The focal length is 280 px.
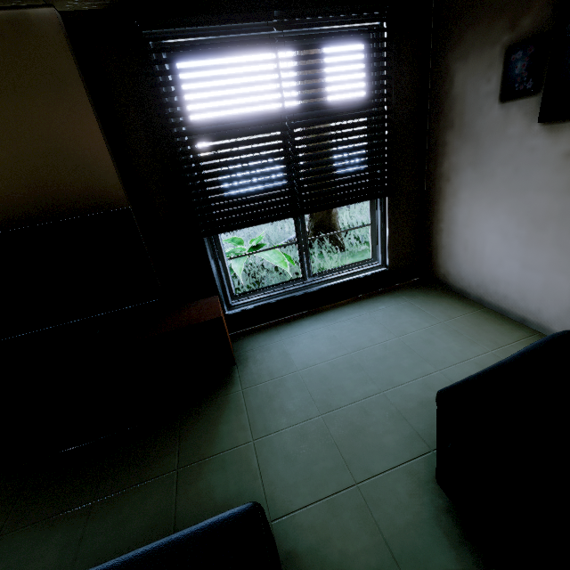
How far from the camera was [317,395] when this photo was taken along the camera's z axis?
2.19 m

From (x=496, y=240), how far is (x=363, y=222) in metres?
5.56

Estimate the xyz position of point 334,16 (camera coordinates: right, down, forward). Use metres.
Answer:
(0.41, -2.21, 2.35)

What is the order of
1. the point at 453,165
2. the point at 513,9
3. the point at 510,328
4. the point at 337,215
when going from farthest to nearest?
the point at 337,215, the point at 453,165, the point at 510,328, the point at 513,9

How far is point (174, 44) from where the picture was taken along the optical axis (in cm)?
212

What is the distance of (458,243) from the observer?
3008 millimetres

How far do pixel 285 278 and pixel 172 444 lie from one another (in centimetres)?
336

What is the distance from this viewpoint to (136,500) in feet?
5.56

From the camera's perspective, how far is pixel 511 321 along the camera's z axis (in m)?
2.61

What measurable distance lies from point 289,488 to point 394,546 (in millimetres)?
569

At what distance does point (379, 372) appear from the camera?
7.55 ft

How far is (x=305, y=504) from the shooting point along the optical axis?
1531mm

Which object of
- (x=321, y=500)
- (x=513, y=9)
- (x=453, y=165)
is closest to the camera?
(x=321, y=500)

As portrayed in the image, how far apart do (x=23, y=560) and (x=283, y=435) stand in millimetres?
1497

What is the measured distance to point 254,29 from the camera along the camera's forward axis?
7.26 ft

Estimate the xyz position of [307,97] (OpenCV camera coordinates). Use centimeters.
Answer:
(20, -163, 248)

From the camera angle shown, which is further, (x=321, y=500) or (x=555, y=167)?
(x=555, y=167)

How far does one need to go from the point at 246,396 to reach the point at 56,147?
2354 millimetres

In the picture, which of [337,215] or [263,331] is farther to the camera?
[337,215]

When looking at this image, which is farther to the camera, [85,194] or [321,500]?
[85,194]

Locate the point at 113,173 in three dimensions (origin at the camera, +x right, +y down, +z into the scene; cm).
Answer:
(-135, -88, 224)

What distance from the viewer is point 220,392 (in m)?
2.39

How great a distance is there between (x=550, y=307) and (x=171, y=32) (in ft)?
11.9
